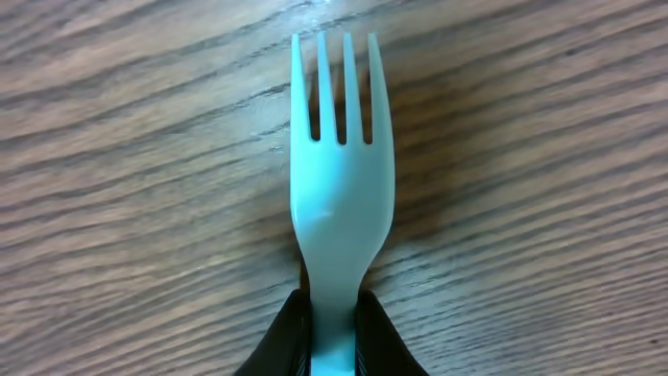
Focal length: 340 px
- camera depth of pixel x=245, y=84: 0.086 m.
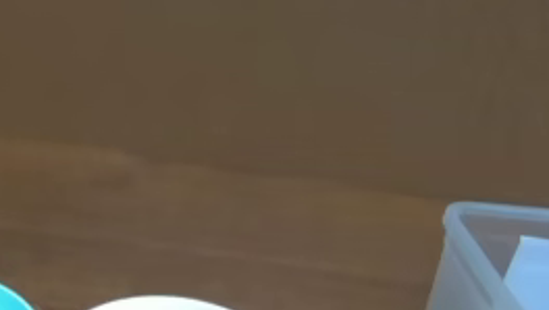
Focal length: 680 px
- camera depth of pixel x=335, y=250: 0.518 m.
